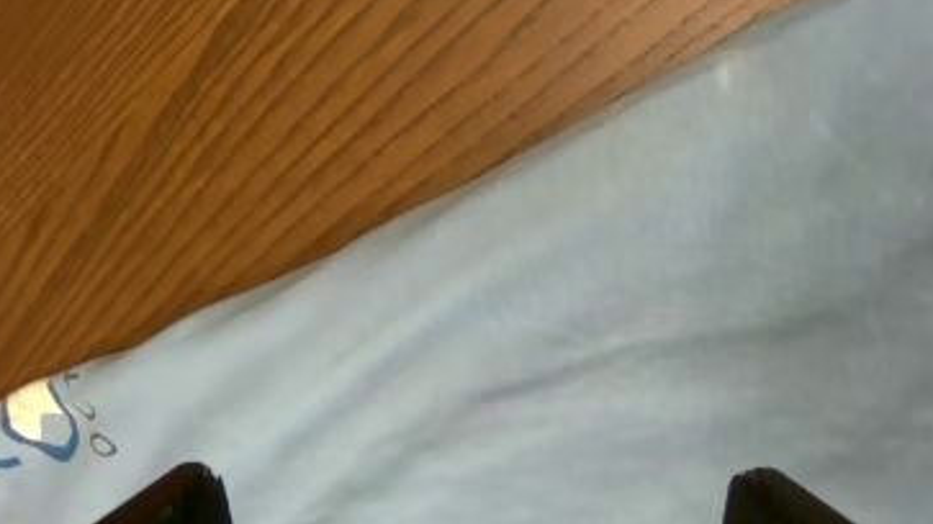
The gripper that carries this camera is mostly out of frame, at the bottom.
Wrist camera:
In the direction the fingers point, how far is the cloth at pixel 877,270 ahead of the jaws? around 122 millimetres
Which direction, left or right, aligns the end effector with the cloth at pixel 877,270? right
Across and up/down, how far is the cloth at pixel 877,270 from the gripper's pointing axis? 107 millimetres to the right, then 37 millimetres down
